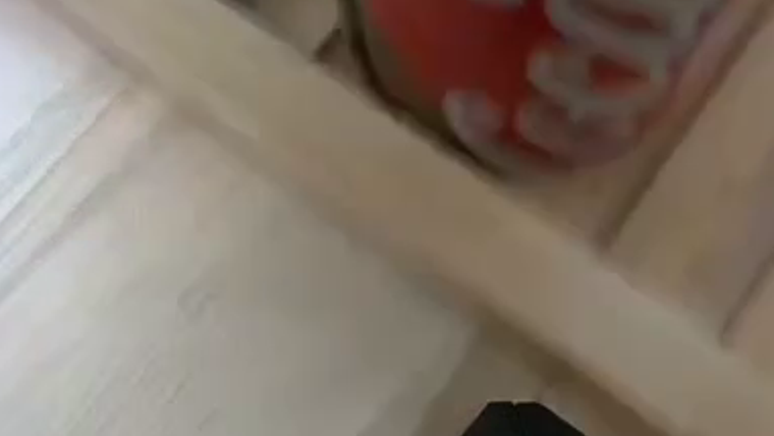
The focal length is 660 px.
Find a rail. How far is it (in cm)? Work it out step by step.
Position in the image: (475, 233)
Edge pixels: (464, 292), (523, 206)
Size in the image = sqrt((523 - 464)^2 + (292 - 206)^2) = 104 px
True size: about 2.0 cm
Distance = focal length * true size / size in the image = 660 * 2.0 / 104 = 12.7 cm
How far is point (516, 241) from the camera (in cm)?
12.1
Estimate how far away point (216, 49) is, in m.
0.125
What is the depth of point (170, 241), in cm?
11.9
